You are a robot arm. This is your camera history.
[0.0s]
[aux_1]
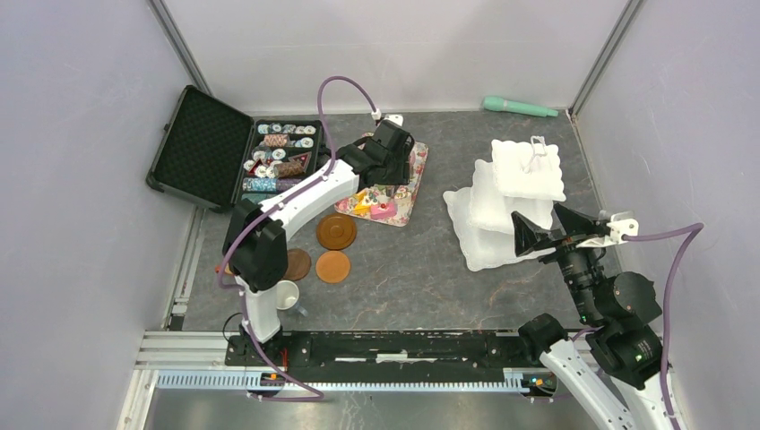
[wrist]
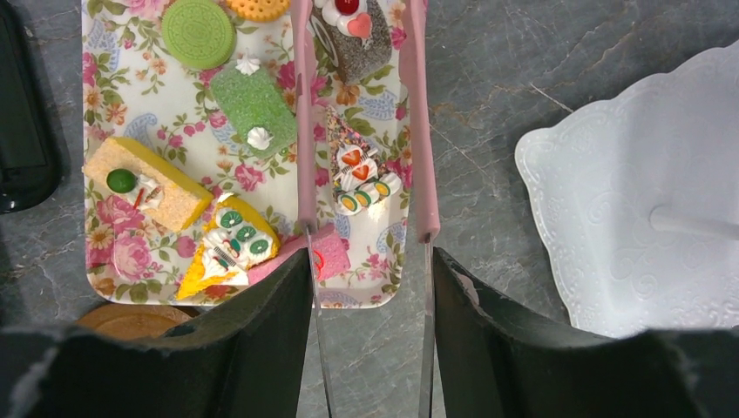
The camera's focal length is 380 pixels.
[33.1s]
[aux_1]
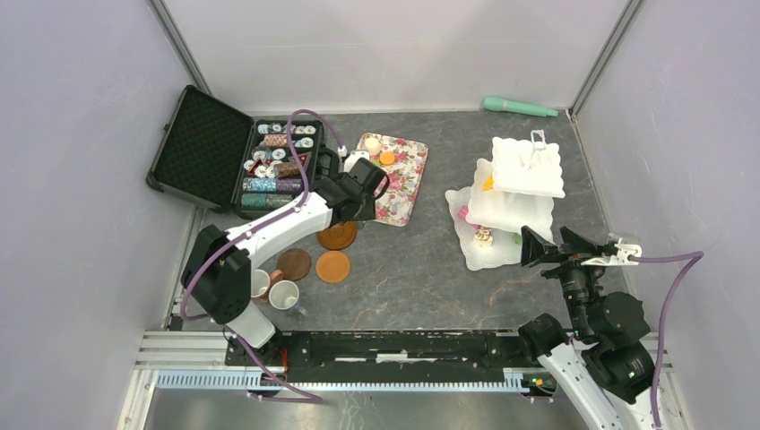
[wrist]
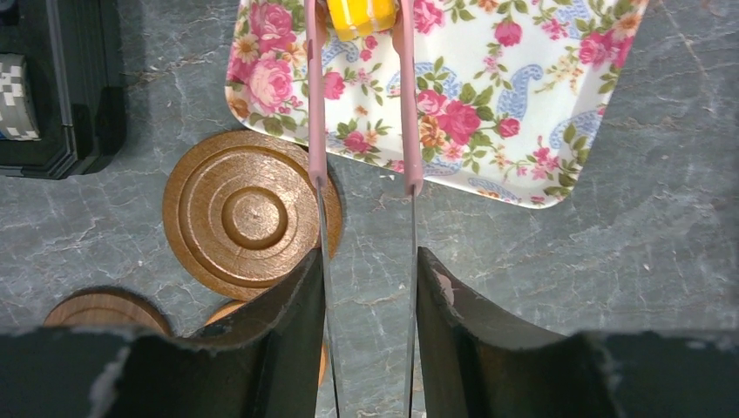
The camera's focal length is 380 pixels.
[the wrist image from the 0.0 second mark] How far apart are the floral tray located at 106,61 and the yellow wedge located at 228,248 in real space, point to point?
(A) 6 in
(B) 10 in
(A)
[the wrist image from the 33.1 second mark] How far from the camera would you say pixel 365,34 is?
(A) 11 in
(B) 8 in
(B)
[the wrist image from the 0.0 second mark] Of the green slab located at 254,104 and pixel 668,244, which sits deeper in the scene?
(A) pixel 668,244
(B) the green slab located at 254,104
(A)
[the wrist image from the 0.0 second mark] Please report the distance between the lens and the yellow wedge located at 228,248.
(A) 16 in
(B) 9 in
(B)
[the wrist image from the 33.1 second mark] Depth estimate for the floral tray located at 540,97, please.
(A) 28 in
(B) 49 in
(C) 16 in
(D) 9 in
(D)
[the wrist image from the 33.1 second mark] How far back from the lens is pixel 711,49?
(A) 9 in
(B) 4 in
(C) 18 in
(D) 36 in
(A)
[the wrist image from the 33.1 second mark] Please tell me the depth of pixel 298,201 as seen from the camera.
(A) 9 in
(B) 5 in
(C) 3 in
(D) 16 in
(A)
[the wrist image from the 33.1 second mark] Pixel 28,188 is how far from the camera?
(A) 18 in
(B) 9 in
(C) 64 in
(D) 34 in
(B)
